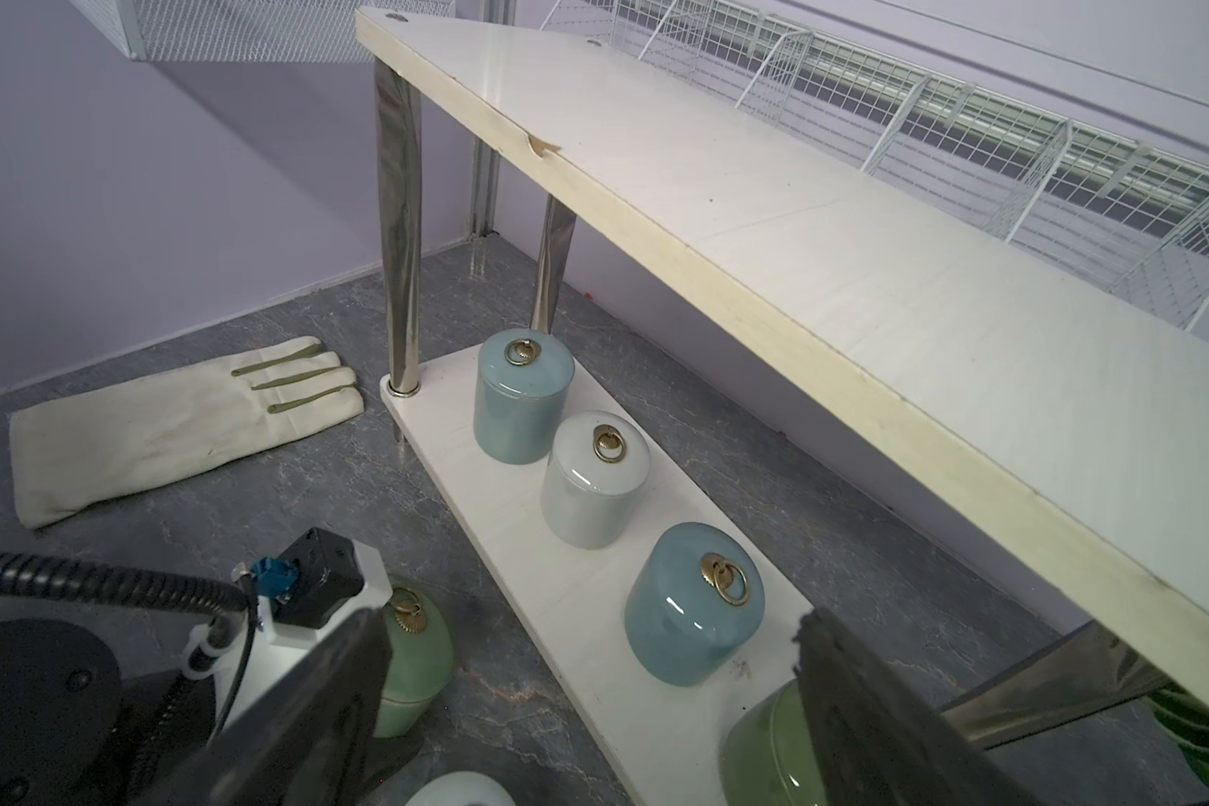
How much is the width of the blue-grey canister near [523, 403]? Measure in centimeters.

7.1 centimetres.

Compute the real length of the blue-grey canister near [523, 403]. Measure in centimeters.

11.1 centimetres.

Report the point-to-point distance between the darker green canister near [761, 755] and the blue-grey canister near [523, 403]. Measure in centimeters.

25.2 centimetres.

